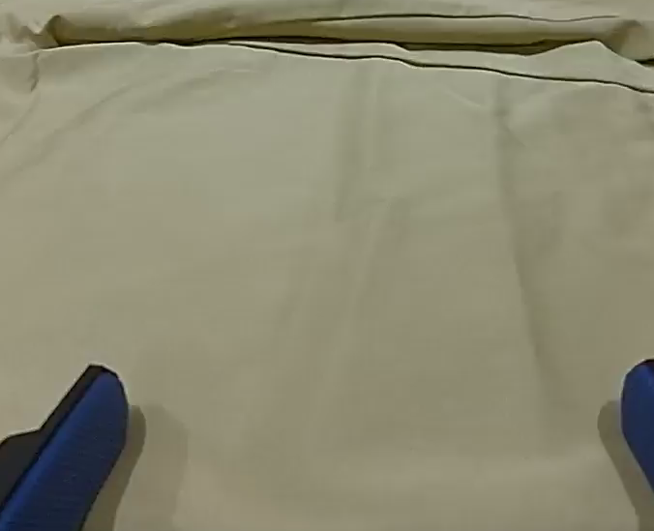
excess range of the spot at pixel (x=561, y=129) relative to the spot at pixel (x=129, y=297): 3.9 cm.
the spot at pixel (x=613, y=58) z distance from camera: 22.8 cm.
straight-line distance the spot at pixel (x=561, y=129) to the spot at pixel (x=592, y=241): 5.4 cm.
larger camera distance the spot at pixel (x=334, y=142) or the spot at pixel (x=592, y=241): The spot at pixel (x=334, y=142).
